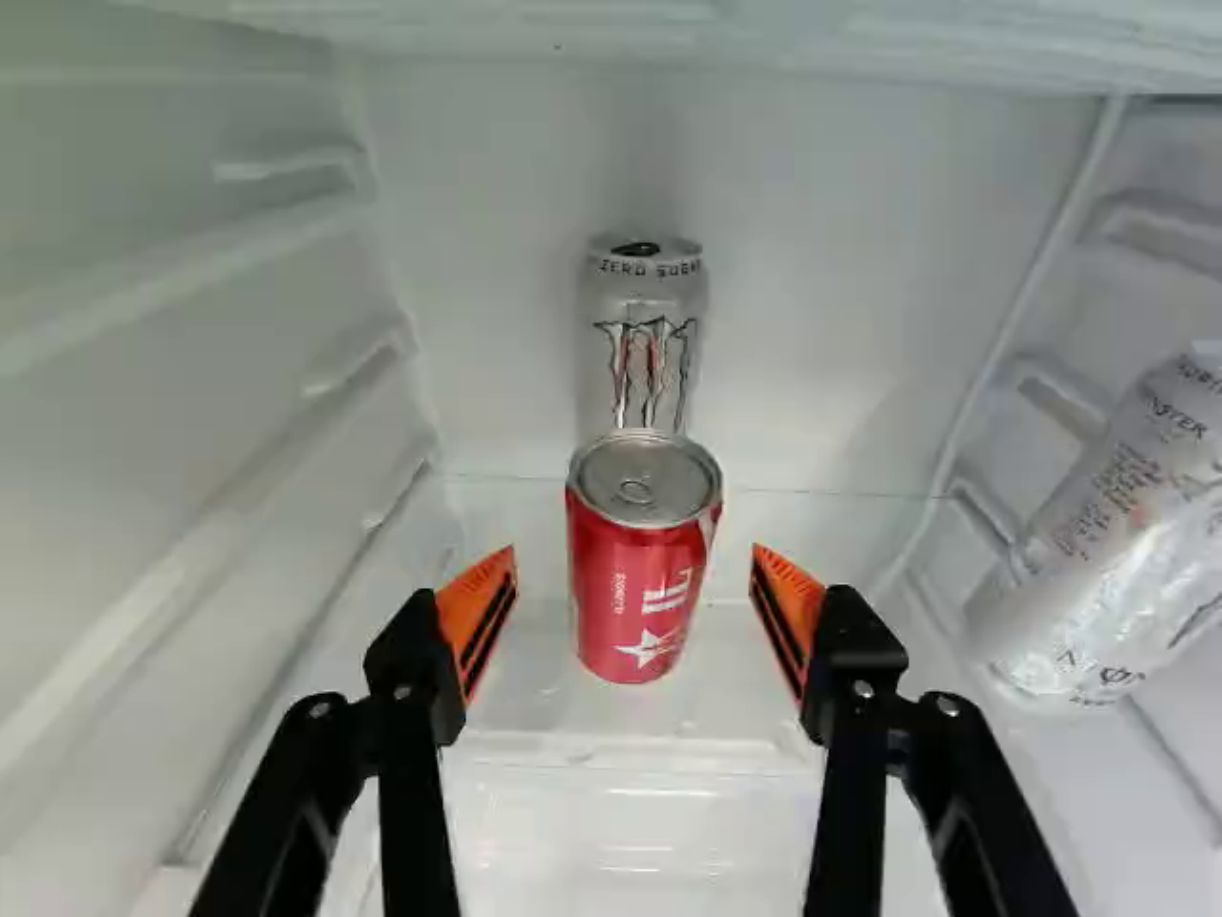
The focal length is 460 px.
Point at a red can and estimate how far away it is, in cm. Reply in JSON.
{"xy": [642, 495], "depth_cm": 15.2}
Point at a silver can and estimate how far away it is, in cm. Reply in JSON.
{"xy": [642, 285], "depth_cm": 19.7}
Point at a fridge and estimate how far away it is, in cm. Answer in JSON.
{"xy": [298, 228], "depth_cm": 19.2}
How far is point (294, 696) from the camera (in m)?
0.207
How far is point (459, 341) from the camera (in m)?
0.284
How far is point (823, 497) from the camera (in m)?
0.339
